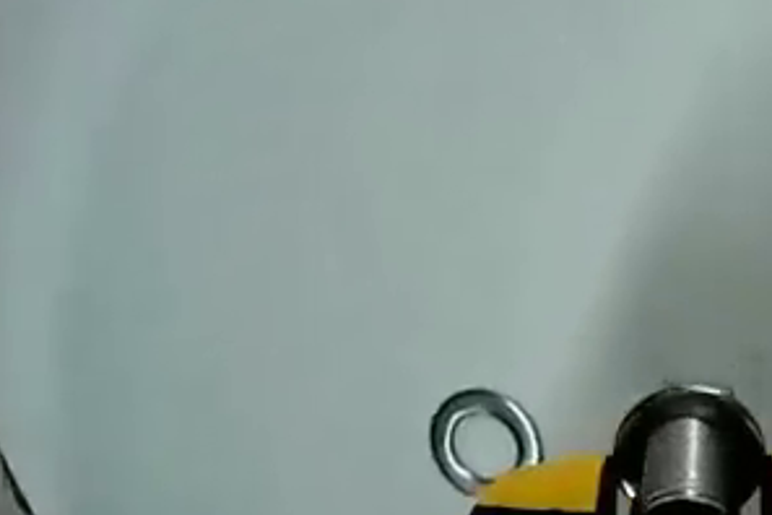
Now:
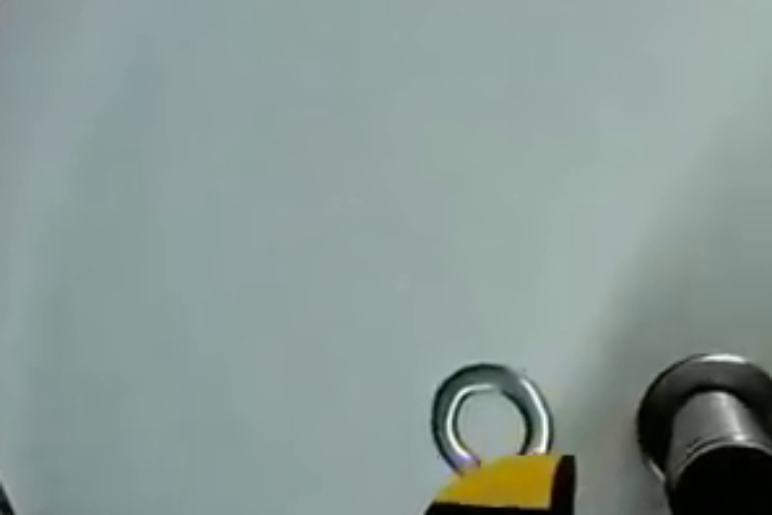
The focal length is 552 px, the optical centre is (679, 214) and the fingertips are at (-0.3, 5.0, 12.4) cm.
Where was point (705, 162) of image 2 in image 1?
[671, 171]
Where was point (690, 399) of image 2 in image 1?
[663, 426]
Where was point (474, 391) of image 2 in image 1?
[467, 414]
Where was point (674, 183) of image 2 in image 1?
[641, 195]
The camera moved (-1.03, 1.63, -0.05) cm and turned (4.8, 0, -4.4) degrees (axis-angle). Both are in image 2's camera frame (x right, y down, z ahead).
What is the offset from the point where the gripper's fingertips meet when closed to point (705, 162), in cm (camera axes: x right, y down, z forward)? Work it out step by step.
In image 1: (671, 171)
Lens distortion: small
Corrected for the turn = (671, 171) rotated by (-4.8, 0, 4.4) degrees = (673, 217)
Disparity in y = 217 - 162 = 55 px
Pixels from centre = 217 - 214 = 3 px
Depth = (focal length * move down - pixels from centre * move ahead) / disparity = (552 * 1.63 - 3 * (-0.05)) / 55 = (899.76 - (-0.15)) / 55 = 899.91 / 55 = 16.4 cm
Right of the camera = (x - centre x) * depth / focal length = (705 - 679) * 16.4 / 552 = 0.8 cm
Down from the camera = (y - centre y) * depth / focal length = (162 - 214) * 16.4 / 552 = -1.5 cm
From the fingertips = (right, down, depth) - fingertips = (0.8, -1.5, 16.4) - (-0.3, 5.0, 12.4) = (1.1, -6.5, 4.0) cm
Would the fingertips close on that exact spot? no
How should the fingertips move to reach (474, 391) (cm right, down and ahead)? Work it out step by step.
In image 1: (467, 414)
Lens distortion: too large to triangulate
Estimated depth ~ 14.5 cm
Right of the camera ~ -5.9 cm
Down from the camera ~ 5.1 cm
From the fingertips = (right, down, depth) - fingertips = (-5.9, 5.1, 14.5) - (-0.3, 5.0, 12.4) = (-5.6, 0.1, 2.1) cm
Would the fingertips close on that exact spot? no
